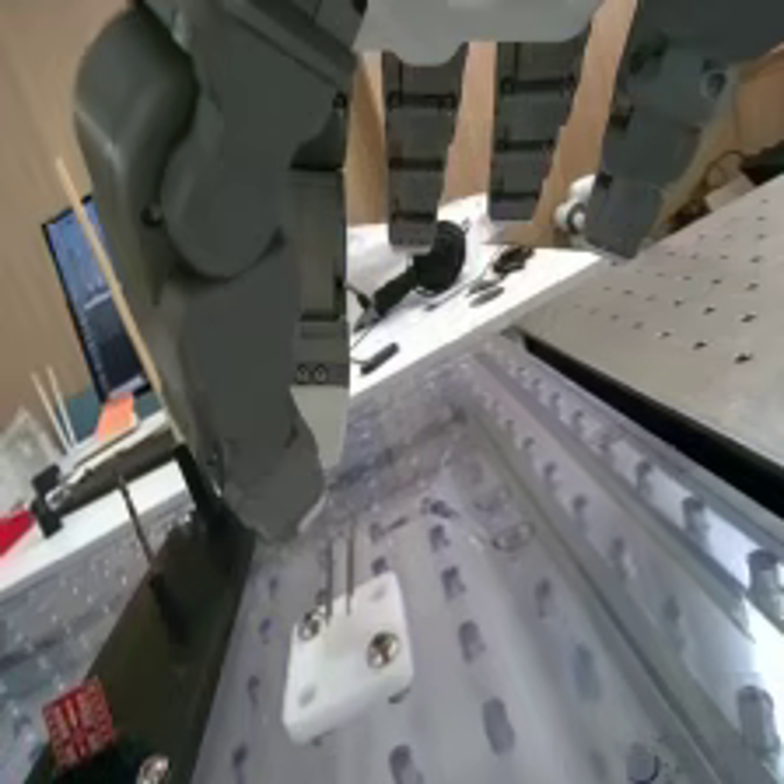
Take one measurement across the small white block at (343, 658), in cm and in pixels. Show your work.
Physical size: about 4.1 cm
Opposite edges: (285, 690), (408, 624)
Size in the image = sqrt((408 - 285)^2 + (690 - 624)^2) = 140 px
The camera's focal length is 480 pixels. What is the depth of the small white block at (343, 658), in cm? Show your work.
Depth = focal length * physical size / size in the image = 480 * 4.1 / 140 = 14.1 cm
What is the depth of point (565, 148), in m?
2.59
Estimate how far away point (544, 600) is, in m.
0.14
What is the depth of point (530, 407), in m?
0.24
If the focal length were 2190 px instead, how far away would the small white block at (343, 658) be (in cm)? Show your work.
Depth = focal length * physical size / size in the image = 2190 * 4.1 / 140 = 64.1 cm
